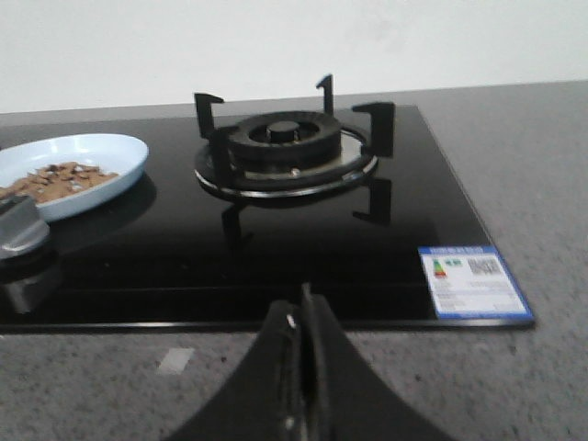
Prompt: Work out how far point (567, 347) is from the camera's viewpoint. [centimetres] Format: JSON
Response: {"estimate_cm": 21.6}

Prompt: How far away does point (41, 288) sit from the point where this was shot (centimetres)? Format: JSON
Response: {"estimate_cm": 28.4}

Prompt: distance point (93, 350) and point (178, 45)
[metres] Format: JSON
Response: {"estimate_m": 0.548}

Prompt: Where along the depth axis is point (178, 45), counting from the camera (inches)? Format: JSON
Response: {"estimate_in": 26.8}

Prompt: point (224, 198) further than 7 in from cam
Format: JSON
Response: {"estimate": true}

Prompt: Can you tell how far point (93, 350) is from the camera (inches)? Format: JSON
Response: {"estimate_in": 9.4}

